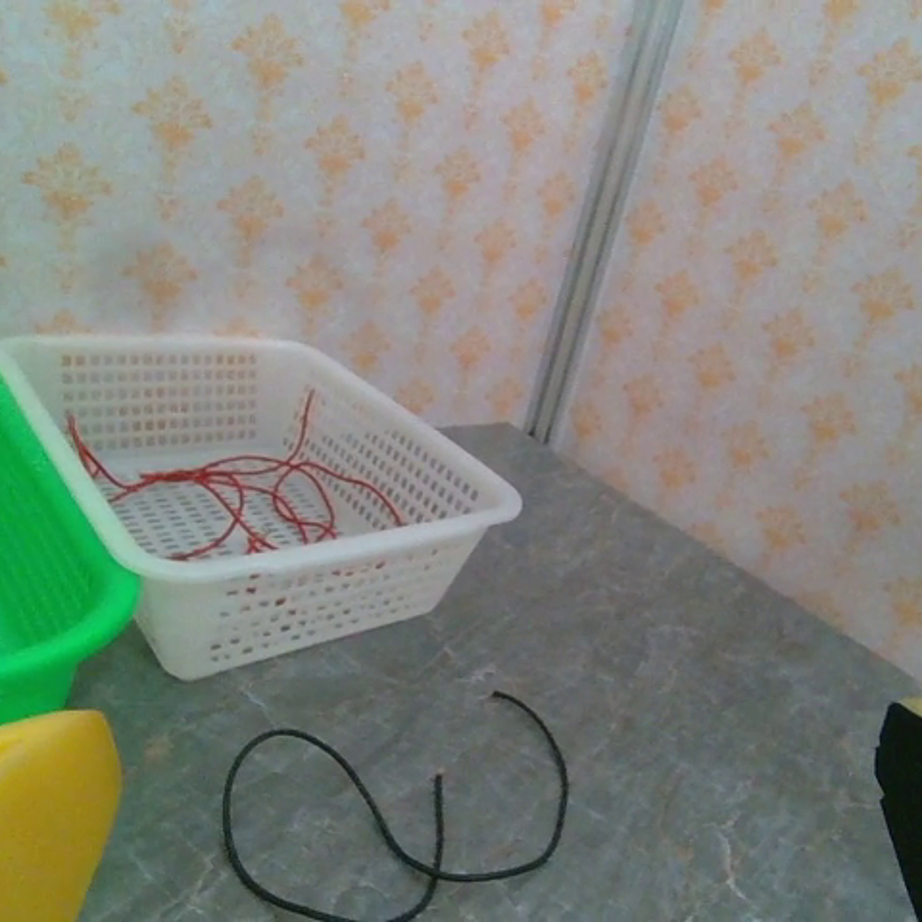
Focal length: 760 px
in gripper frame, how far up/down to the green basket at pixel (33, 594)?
Down by 0.17 m
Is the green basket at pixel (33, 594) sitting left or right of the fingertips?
Left
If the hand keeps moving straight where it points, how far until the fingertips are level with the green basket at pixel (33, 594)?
Around 0.27 m
